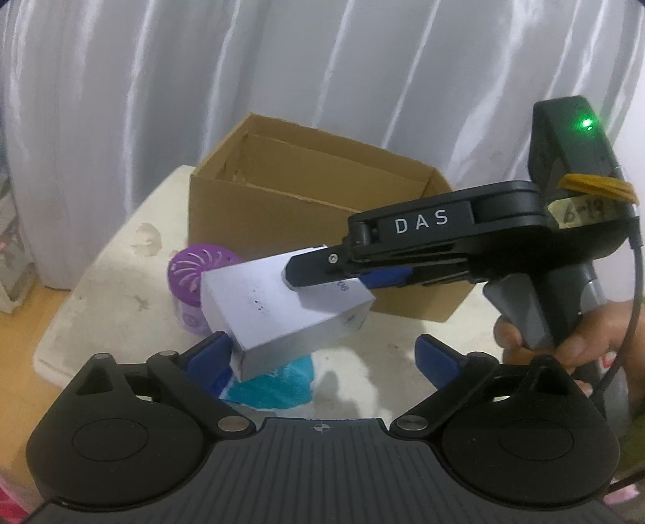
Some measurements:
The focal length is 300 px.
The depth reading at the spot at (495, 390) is 3.0 in.
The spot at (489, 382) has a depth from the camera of 3.0 in.
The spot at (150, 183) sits 21.0 in from the camera.
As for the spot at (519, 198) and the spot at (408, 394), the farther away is the spot at (408, 394).
